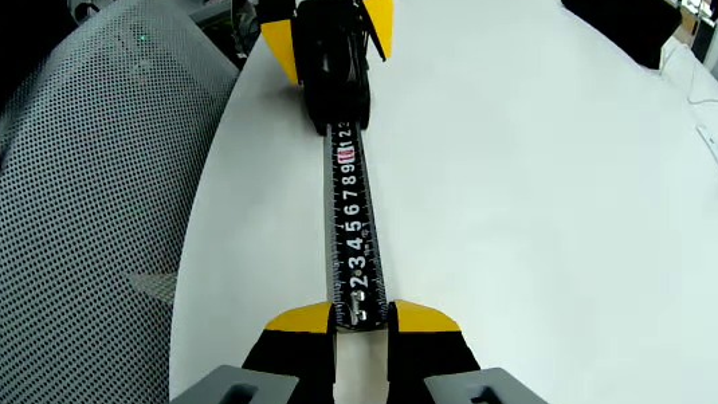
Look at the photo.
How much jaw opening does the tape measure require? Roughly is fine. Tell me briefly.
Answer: Something like 2 centimetres.
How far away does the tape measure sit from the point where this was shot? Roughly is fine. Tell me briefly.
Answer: 13 centimetres, roughly.
